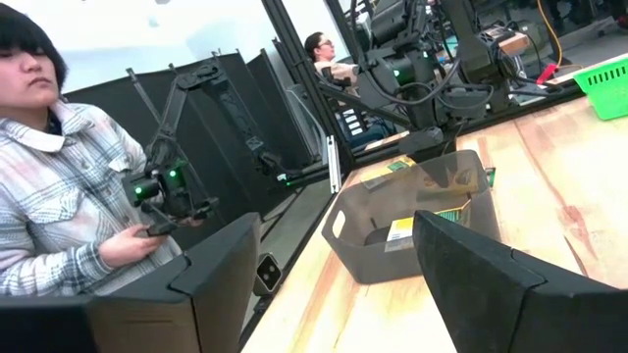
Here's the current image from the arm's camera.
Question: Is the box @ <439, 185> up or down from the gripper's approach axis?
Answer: down

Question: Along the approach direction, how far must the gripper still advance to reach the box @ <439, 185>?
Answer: 31 centimeters

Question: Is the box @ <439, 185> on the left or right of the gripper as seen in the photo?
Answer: right

